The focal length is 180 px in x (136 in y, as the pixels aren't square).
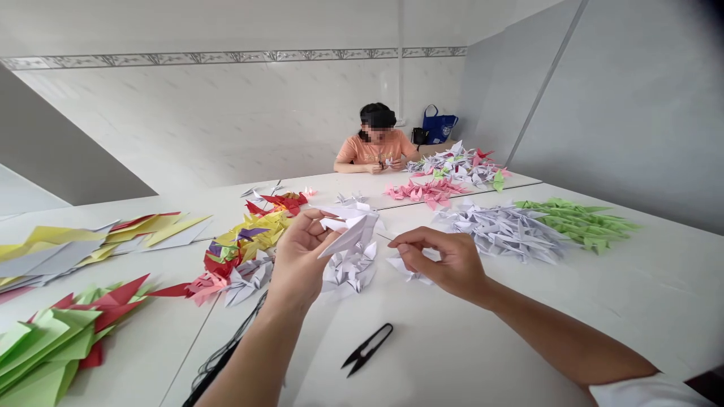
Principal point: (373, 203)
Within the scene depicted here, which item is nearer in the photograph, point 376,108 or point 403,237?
point 403,237

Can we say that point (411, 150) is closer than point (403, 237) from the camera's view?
No

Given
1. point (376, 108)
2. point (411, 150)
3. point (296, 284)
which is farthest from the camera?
point (411, 150)

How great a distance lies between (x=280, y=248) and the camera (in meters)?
0.185

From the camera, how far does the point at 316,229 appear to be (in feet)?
0.706

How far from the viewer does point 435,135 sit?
1.997 meters

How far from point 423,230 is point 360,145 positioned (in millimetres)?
1149

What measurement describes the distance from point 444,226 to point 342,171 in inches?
32.99

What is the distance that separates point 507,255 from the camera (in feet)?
1.443

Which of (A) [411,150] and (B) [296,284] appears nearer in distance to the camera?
(B) [296,284]

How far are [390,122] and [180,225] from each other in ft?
3.737

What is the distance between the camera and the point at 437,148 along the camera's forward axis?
2.102 metres

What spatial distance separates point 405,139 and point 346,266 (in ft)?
3.779

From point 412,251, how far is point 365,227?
58 mm

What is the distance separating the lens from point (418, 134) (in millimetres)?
2063

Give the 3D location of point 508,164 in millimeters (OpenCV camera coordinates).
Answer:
(1214, -467, 1611)

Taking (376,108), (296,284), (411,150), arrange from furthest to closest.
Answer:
(411,150) → (376,108) → (296,284)

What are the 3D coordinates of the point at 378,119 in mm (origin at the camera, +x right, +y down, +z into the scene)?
(23, -606, 970)

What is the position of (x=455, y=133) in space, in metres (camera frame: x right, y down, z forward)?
(1.027, -1.161, 2.233)

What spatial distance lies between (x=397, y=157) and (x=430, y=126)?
113.2 cm

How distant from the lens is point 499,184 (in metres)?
0.771

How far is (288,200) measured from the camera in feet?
2.408

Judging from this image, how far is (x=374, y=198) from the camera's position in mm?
748
